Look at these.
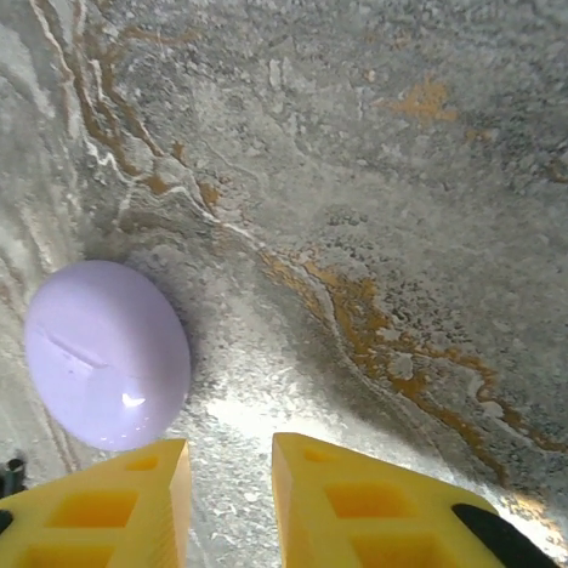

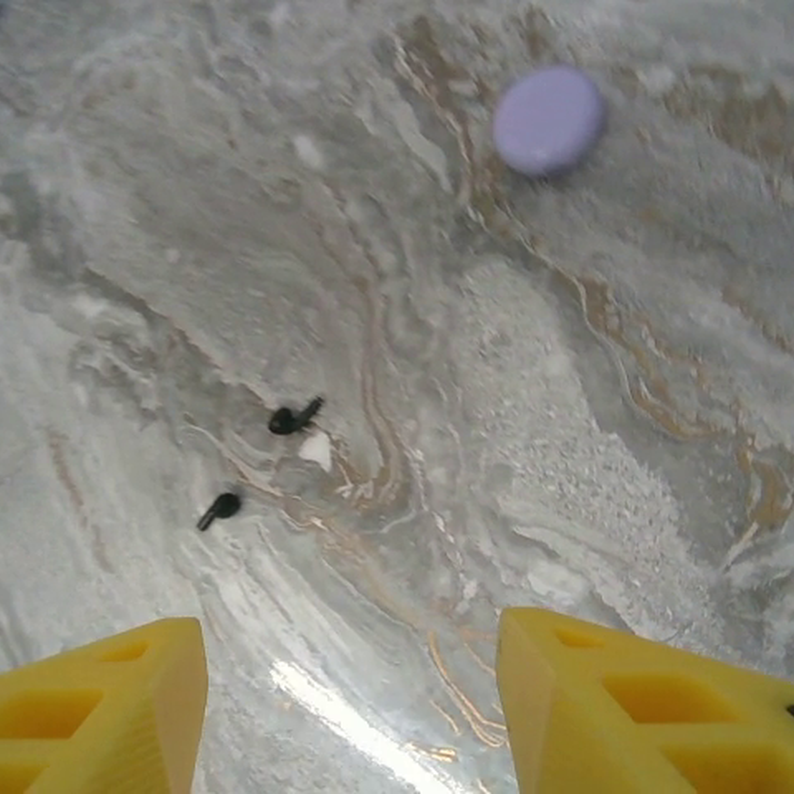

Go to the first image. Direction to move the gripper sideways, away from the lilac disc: right.
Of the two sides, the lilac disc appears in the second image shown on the right.
